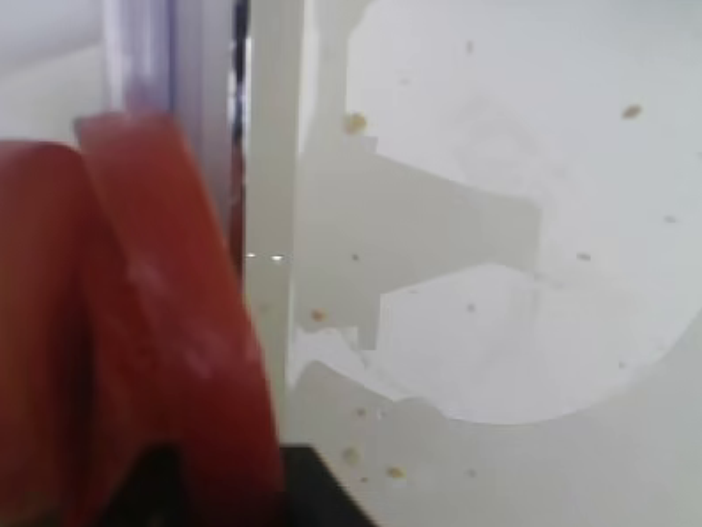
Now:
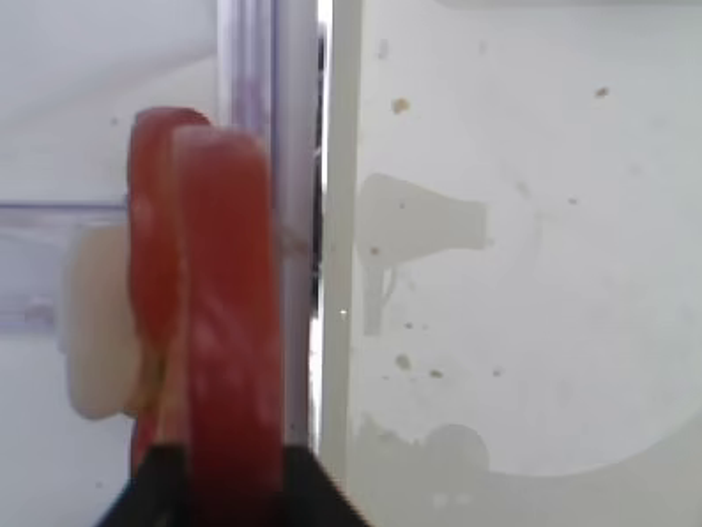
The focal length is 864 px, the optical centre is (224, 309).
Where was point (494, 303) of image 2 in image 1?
[473, 385]
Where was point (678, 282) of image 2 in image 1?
out of view
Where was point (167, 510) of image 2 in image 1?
on the gripper
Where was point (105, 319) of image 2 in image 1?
out of view
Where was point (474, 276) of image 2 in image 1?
[448, 351]
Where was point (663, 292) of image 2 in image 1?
[694, 376]
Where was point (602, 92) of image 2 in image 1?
[630, 111]
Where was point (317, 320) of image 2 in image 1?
hidden
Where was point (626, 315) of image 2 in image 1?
[644, 404]
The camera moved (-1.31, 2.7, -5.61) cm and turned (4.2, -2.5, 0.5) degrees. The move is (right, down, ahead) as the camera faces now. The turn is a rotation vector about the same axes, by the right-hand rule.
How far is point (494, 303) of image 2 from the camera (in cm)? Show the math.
In image 1: (473, 385)
Lens distortion: small
With the camera's turn undone = (473, 385) rotated by (-4.2, 2.5, -0.5) degrees = (518, 448)
Shift in y = 448 - 303 = 145 px
Pixels from centre = 448 - 309 = 139 px
Depth = (focal length * move down - pixels from centre * move ahead) / shift = (864 * 2.7 - 139 * (-5.61)) / 145 = (2332.8 - (-779.79)) / 145 = 3112.59 / 145 = 21.5 cm
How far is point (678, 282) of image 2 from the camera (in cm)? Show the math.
In image 1: out of view, so can't triangulate
Estimated depth ≈ 20.9 cm
